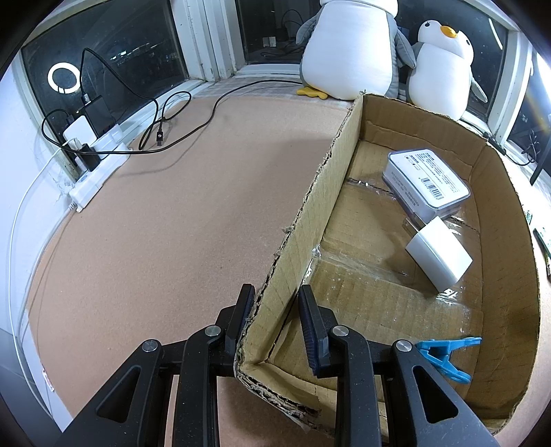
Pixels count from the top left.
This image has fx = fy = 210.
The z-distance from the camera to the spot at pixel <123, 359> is 11.5 cm.
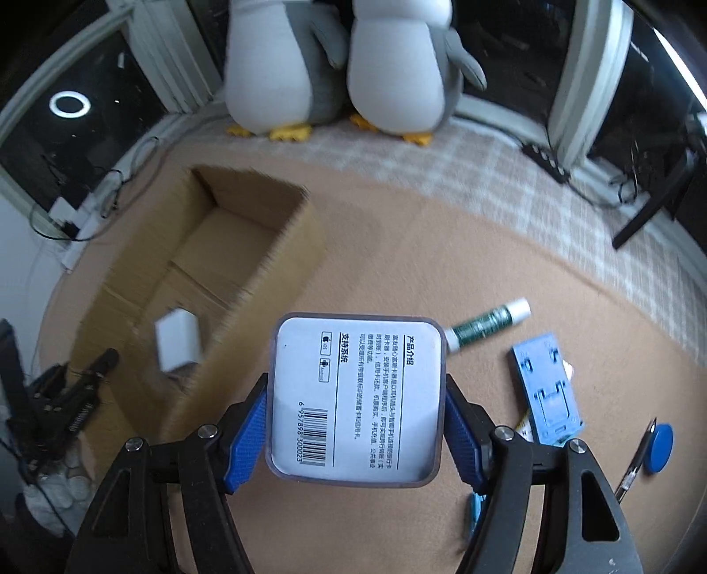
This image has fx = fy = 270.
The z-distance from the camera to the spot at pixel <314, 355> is 9.9 cm.
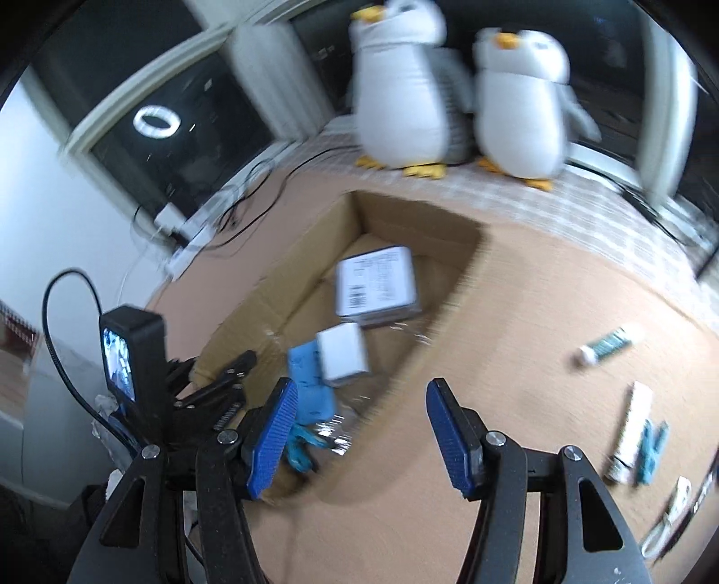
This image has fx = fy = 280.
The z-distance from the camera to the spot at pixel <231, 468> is 6.2 cm.
